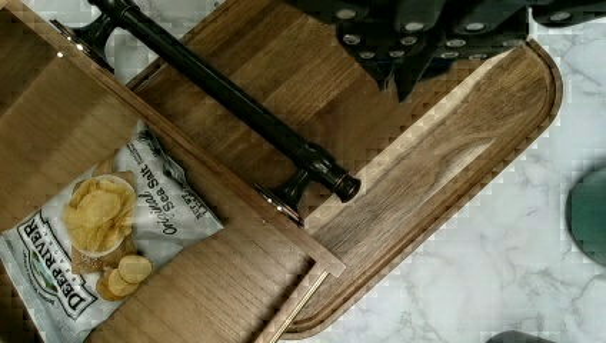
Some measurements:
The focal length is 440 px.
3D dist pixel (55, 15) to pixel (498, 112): 471 mm
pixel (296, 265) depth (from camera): 401 mm
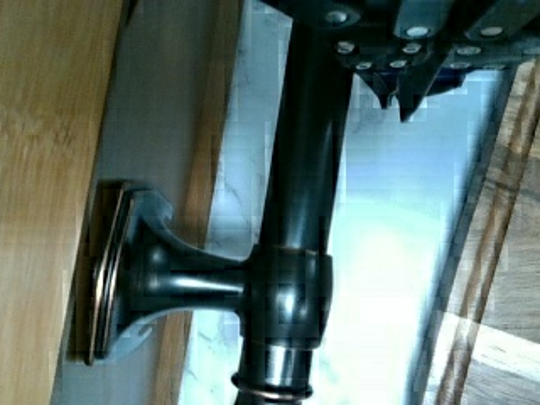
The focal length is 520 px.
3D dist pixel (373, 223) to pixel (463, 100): 67 mm
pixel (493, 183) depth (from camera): 220 mm
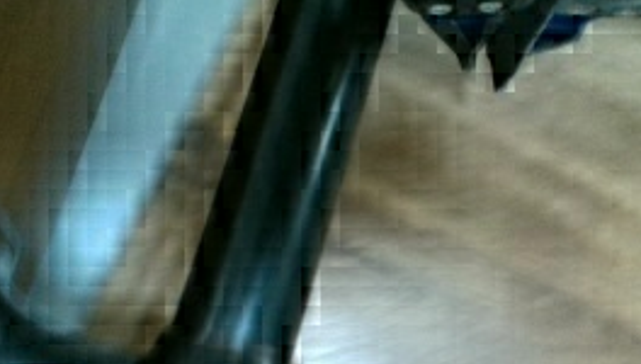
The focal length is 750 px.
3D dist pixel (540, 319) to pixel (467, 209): 36 mm
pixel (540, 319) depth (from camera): 205 mm
